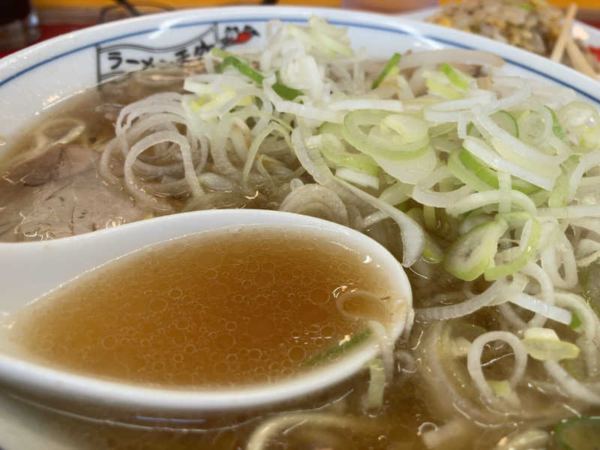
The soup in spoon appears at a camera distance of 13.4 cm.
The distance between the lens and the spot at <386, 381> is 12.8 cm.
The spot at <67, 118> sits 18.3 cm from the camera.
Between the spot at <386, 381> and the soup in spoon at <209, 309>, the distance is 3.6 cm.
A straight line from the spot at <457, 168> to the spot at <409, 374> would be 4.2 cm long.
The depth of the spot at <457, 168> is 14.1 cm.
